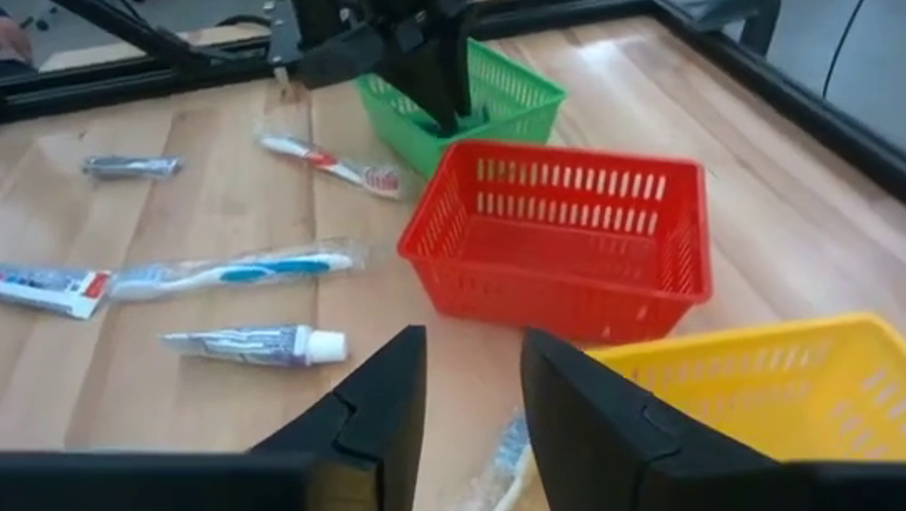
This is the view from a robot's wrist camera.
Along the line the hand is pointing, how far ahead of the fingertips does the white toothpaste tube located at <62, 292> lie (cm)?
Close to 22.4 cm.

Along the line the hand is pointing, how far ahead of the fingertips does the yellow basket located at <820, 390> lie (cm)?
Close to 10.8 cm.

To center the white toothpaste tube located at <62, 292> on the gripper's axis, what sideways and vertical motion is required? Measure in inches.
Move 10.0 in left and 3.6 in down.

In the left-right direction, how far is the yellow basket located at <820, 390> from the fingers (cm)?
Looks like 16.3 cm right.

